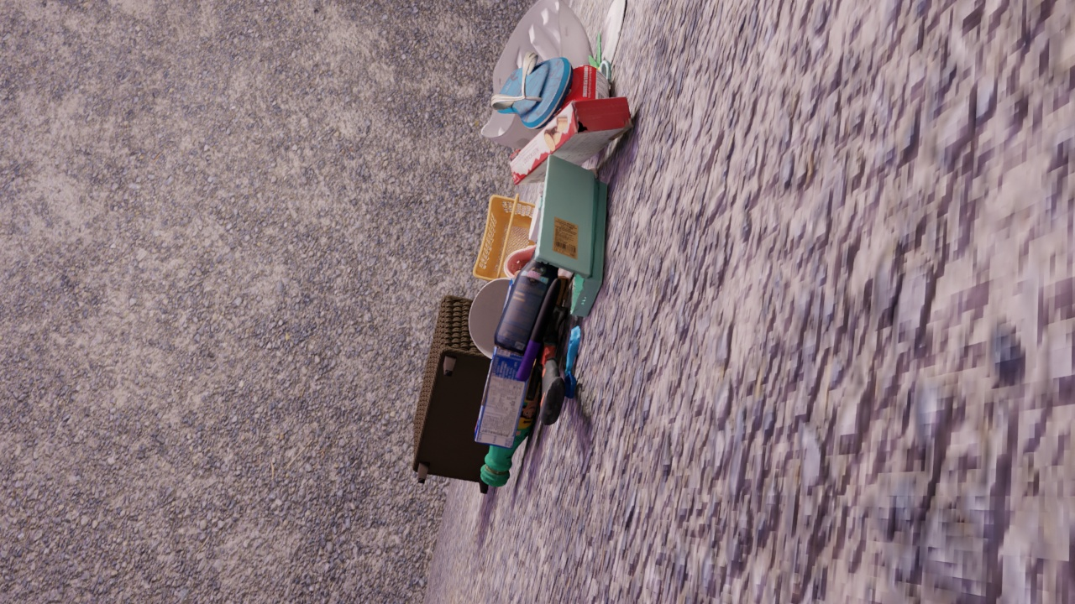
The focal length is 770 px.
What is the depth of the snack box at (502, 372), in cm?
104.5
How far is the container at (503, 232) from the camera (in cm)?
164.0
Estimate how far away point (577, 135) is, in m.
0.993
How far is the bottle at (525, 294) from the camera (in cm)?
97.2
